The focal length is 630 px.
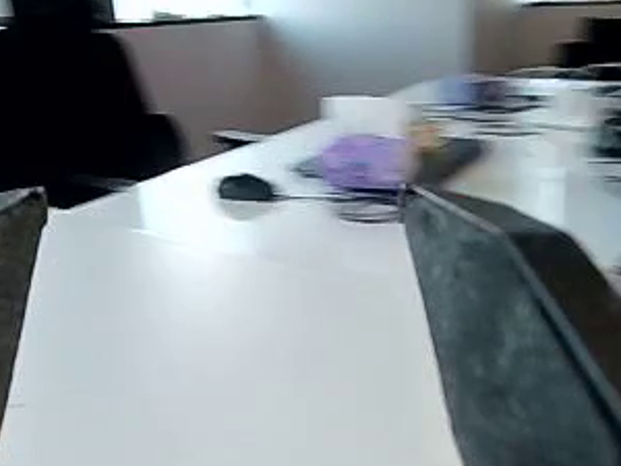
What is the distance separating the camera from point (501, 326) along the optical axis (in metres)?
0.074

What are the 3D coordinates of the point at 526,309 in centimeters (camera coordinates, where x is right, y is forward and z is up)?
(2.2, 6.9, -0.8)

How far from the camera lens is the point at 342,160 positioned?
88.7cm

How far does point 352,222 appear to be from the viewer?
2.556ft

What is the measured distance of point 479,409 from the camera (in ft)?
0.264

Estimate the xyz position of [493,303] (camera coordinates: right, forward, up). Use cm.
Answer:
(2.1, 7.5, -0.8)

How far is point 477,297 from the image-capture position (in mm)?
80

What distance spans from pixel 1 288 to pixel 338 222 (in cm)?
70.3

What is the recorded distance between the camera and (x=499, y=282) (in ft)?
0.244

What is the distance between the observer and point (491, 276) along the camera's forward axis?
0.076 m

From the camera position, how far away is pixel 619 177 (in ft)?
2.836

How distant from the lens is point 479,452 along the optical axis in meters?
0.081

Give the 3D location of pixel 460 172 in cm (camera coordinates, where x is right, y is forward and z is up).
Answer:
(21.1, 91.5, 8.7)
